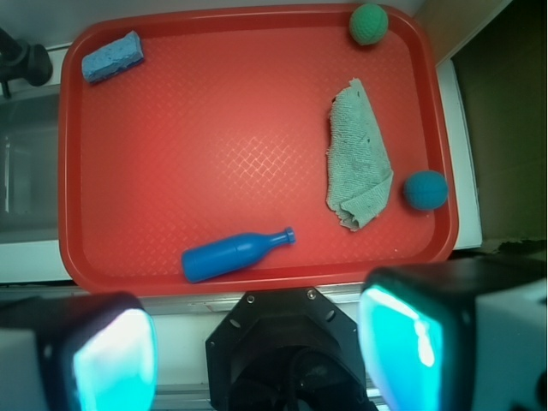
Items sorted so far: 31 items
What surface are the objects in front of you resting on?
A red plastic tray
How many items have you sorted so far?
I have sorted 31 items so far.
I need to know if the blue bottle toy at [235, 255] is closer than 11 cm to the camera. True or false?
False.
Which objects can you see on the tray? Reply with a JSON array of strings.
["blue sponge", "green ball", "grey-green cloth", "blue ball", "blue bottle"]
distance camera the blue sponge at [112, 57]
29.8 cm.
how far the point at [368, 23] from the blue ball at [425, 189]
19.2 cm.
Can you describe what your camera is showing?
Seen from above, a red tray holds a folded cloth, two balls, a blue bottle-shaped object and a small blue sponge-like block, with parts of a gripper at the bottom edge.
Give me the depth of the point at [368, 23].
29.8 cm.
